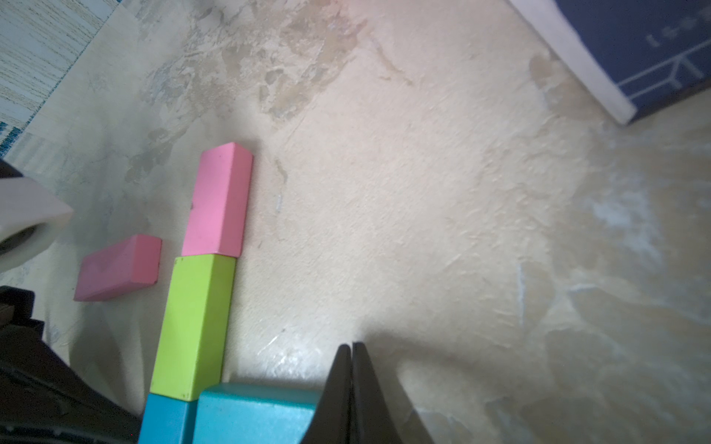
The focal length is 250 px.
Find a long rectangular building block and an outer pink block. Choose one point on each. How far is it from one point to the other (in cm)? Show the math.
Long rectangular building block: pixel (193, 330), depth ~ 11.8 cm
Outer pink block: pixel (218, 213), depth ~ 13.2 cm
Difference in the image plane ~ 5.2 cm
Depth difference = 13.2 - 11.8 = 1.4 cm
Straight-line distance = sqrt(difference in the image plane**2 + depth difference**2) = sqrt(5.2**2 + 1.4**2) = 5.4 cm
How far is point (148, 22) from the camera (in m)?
0.290
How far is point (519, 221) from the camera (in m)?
0.091
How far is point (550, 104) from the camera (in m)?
0.097
